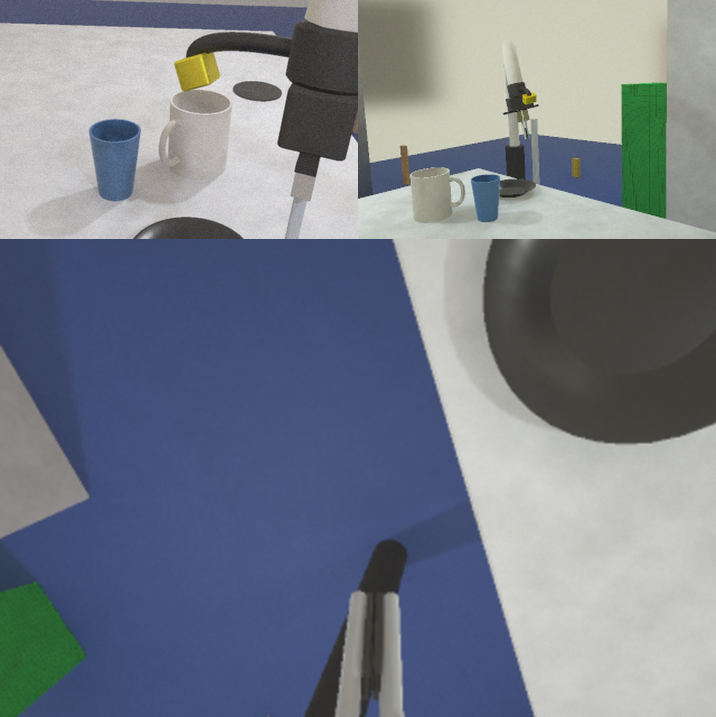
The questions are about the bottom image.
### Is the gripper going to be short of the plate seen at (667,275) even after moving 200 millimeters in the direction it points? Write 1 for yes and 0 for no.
0

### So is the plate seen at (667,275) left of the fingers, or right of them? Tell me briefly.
Relative to my fingers, the plate seen at (667,275) is on my right.

